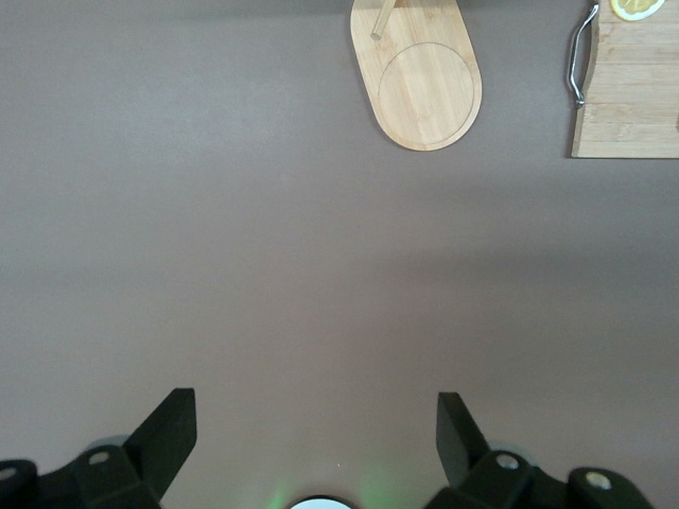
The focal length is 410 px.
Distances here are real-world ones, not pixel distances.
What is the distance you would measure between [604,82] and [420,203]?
26.4 centimetres

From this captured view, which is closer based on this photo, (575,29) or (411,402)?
(575,29)

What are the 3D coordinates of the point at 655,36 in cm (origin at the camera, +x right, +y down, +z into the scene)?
(37.0, -26.4, 48.5)

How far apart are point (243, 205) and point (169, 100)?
0.16 m

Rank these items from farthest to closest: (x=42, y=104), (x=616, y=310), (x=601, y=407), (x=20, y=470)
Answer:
(x=601, y=407)
(x=616, y=310)
(x=42, y=104)
(x=20, y=470)

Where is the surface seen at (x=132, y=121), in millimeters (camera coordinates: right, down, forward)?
(-277, -181, 536)

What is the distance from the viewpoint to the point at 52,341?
620 millimetres

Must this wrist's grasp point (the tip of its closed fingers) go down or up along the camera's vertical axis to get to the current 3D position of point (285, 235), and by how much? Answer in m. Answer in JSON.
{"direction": "up", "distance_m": 0.094}

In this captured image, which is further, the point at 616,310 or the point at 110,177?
the point at 616,310

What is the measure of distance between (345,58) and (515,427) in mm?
597

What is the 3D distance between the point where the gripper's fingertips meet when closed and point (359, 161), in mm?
427

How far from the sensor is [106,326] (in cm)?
61.2

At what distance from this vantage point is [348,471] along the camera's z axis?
671 mm

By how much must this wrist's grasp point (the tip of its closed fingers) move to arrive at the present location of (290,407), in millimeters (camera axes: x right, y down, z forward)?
(-72, 171, 478)

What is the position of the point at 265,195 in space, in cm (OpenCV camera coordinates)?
(-10.4, -8.6, 55.8)

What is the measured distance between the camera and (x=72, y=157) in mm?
549

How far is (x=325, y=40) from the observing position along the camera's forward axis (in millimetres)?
508

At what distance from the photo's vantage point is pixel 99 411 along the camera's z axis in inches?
25.62

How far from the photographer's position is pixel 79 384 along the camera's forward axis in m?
0.64

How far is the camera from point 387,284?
1.928 ft

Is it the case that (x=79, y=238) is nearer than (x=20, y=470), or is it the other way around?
(x=20, y=470)

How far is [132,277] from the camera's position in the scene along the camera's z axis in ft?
1.94

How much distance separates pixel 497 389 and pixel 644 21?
515 millimetres

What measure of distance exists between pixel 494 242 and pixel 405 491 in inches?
17.23

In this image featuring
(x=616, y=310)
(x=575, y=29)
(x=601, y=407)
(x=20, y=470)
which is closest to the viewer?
(x=20, y=470)

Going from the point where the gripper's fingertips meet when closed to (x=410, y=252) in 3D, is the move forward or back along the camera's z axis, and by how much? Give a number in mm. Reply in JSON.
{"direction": "forward", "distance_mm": 411}

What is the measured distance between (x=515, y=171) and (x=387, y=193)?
0.561ft
